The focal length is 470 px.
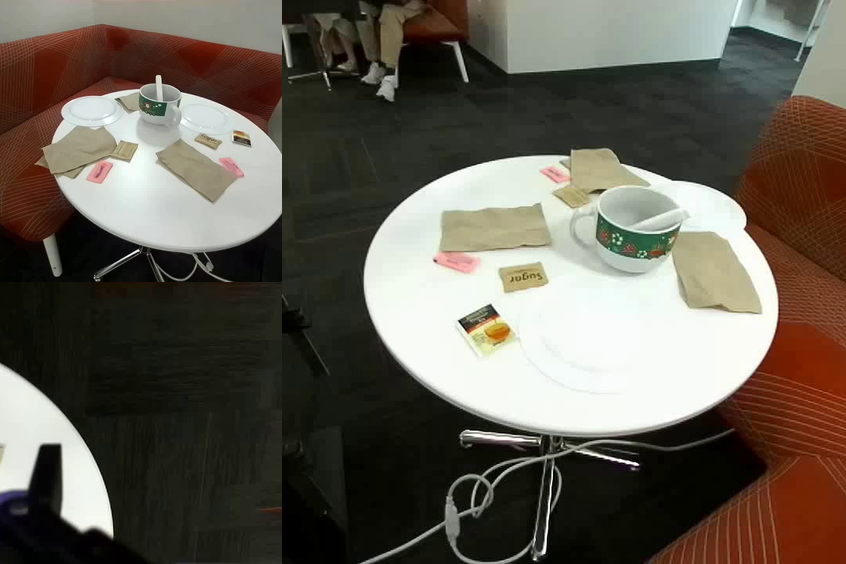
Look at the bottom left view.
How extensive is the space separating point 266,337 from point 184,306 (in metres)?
0.304

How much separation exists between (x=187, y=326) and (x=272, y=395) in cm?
39.9

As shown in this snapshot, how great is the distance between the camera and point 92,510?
64.3cm

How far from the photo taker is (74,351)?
1.352 m

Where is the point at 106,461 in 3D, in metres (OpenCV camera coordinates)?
(-0.110, 0.123, 1.504)

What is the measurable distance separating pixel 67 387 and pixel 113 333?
8.19 inches

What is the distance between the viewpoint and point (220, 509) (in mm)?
1708

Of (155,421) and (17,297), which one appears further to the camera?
(155,421)

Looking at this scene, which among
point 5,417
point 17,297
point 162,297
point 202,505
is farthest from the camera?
point 202,505

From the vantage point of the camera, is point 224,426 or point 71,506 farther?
point 224,426

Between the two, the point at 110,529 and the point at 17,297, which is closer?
the point at 110,529

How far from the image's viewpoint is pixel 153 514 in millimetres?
1629

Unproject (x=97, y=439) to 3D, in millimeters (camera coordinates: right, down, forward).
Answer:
(-136, 52, 1469)

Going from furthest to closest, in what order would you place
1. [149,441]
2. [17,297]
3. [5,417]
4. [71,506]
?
[149,441] > [17,297] > [71,506] > [5,417]

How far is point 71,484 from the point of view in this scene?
0.619 metres

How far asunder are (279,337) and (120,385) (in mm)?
538

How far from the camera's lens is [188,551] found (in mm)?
1730

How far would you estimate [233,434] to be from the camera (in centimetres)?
161.8

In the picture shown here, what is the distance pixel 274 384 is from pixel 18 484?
3.907 feet

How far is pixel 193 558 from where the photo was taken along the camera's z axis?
1748 millimetres

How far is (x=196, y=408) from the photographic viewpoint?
1540mm

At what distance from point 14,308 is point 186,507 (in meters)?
0.880

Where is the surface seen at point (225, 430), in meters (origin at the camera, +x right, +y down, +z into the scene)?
(0.277, 0.025, 1.602)
